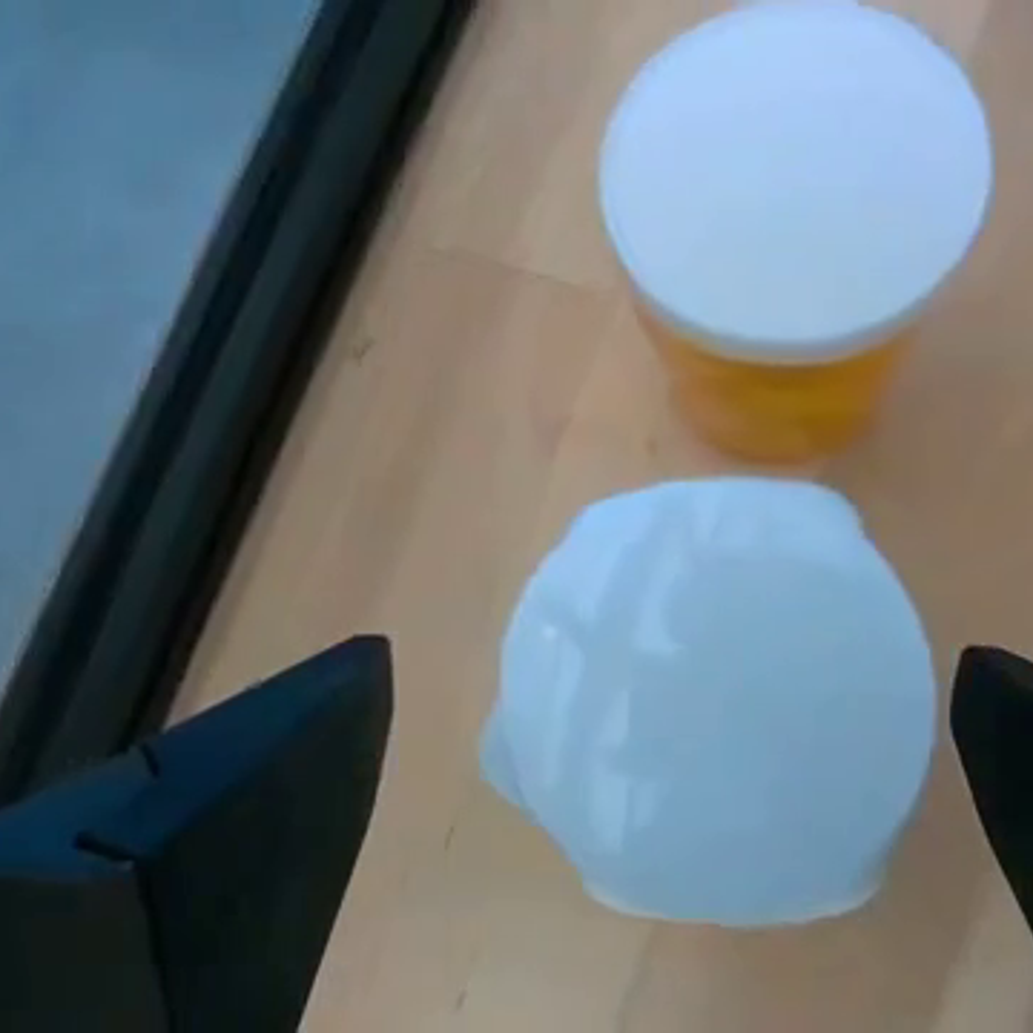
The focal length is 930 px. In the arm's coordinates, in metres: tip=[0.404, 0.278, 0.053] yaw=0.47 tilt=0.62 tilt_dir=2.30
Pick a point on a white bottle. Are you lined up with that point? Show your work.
White bottle: pixel (710, 730)
Going straight down, the gripper lands at: (676, 686)
Offset right in the picture ≈ 0.005 m
Offset up in the picture ≈ -0.006 m
Picture right, in the arm's axes = (cos(yaw), sin(yaw)) = (cos(0.47), sin(0.47)) = (0.892, 0.453)
Picture up, in the arm's axes = (-sin(yaw), cos(yaw)) = (-0.453, 0.892)
Move = offset right × picture right + offset up × picture up = 0.005 × (0.892, 0.453) + (-0.006) × (-0.453, 0.892) = (0.007, -0.003) m
New position = tip + move = (0.404, 0.278) + (0.007, -0.003) = (0.411, 0.275) m
Length of the move = √(0.007² + (-0.003)²) = 0.008 m
Lined up (within 0.02 m)? 0.008 < 0.02, so yes
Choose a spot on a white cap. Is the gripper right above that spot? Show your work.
White cap: pixel (793, 199)
Going straight down, the gripper lands at: (676, 686)
Offset right in the picture ≈ 0.017 m
Offset up in the picture ≈ 0.055 m
Picture right, in the arm's axes = (cos(yaw), sin(yaw)) = (cos(0.47), sin(0.47)) = (0.892, 0.453)
Picture up, in the arm's axes = (-sin(yaw), cos(yaw)) = (-0.453, 0.892)
Move = offset right × picture right + offset up × picture up = 0.017 × (0.892, 0.453) + 0.055 × (-0.453, 0.892) = (-0.010, 0.057) m
New position = tip + move = (0.404, 0.278) + (-0.010, 0.057) = (0.394, 0.335) m
Length of the move = √((-0.010)² + 0.057²) = 0.058 m
Lined up (within 0.02 m)? 0.058 ≥ 0.02, so no
